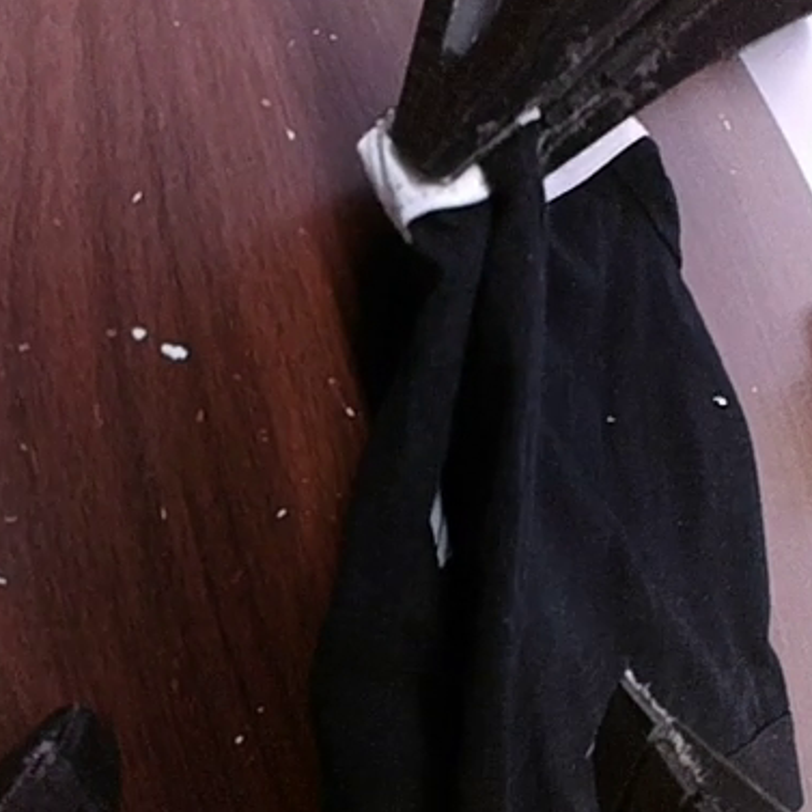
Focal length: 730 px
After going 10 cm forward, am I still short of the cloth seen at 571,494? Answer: No.
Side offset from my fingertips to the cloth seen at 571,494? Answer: Right 5.3 cm.
